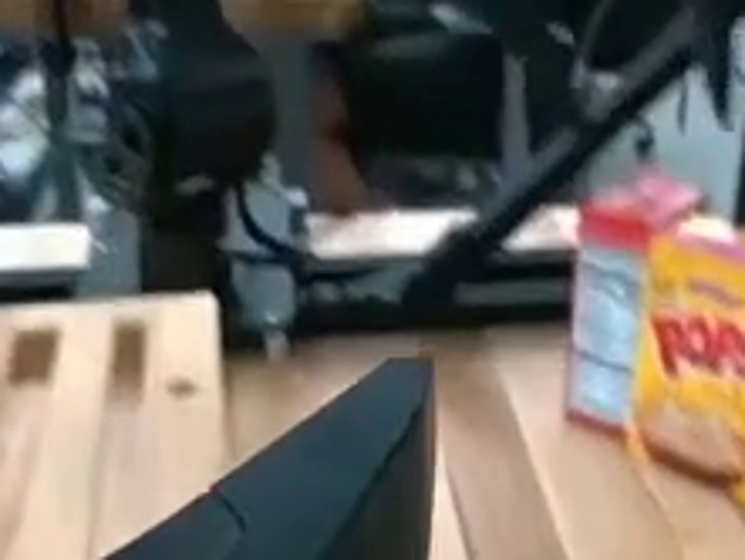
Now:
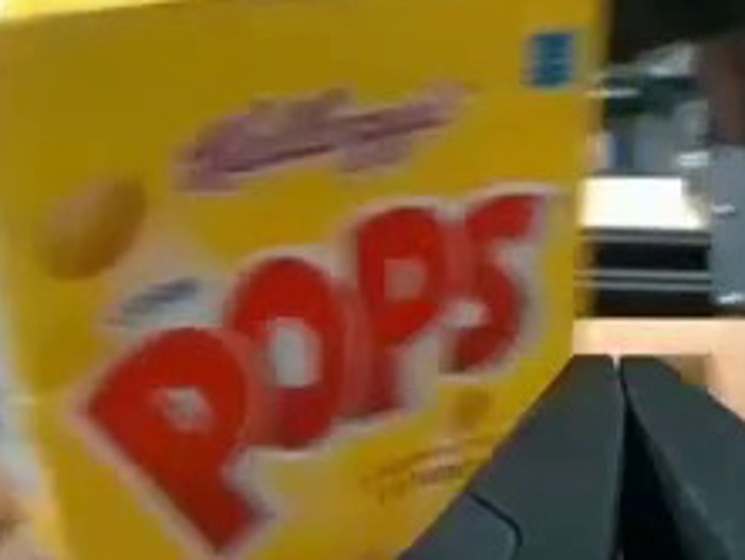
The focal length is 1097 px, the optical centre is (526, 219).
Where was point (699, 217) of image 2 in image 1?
[85, 253]
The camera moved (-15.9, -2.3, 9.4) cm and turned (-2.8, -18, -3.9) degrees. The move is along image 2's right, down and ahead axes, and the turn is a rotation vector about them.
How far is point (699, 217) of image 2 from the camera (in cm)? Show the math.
Same point in image 1: (85, 253)
Lens distortion: small
Without the rotation = (85, 253) rotated by (2.8, 18, 3.9) degrees = (452, 182)
Disparity in x = 452 - 699 = -247 px
Pixels from centre = 452 - 526 = -74 px
Depth = (focal length * move right - pixels from centre * move ahead) / disparity = (1097 * (-15.9) - (-74) * 9.4) / (-247) = (-17442.3 - (-695.6)) / (-247) = -16746.7 / (-247) = 67.8 cm
